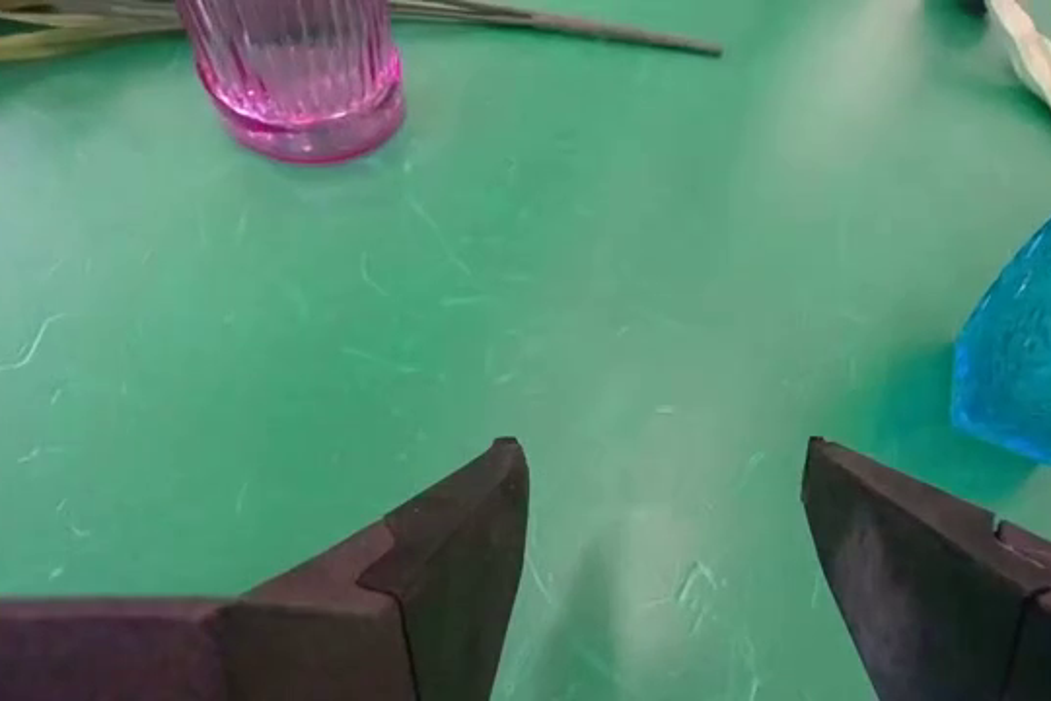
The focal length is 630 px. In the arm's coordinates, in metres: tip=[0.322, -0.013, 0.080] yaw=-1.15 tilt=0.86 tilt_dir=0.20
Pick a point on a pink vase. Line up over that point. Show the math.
Pink vase: at (300, 61)
Spot straight below the gripper: (578, 557)
Error right in the picture ≈ -0.102 m
Error up in the picture ≈ 0.144 m
Picture right, in the arm's axes = (cos(yaw), sin(yaw)) = (cos(-1.15), sin(-1.15)) = (0.408, -0.913)
Picture up, in the arm's axes = (-sin(yaw), cos(yaw)) = (0.913, 0.408)
Move = error right × picture right + error up × picture up = -0.102 × (0.408, -0.913) + 0.144 × (0.913, 0.408) = (0.090, 0.152) m
Goal = tip + move = (0.322, -0.013) + (0.090, 0.152) = (0.412, 0.139) m
Length of the move = √(0.090² + 0.152²) = 0.177 m
Lined up to begin with (within 0.02 m)? 0.177 ≥ 0.02, so no
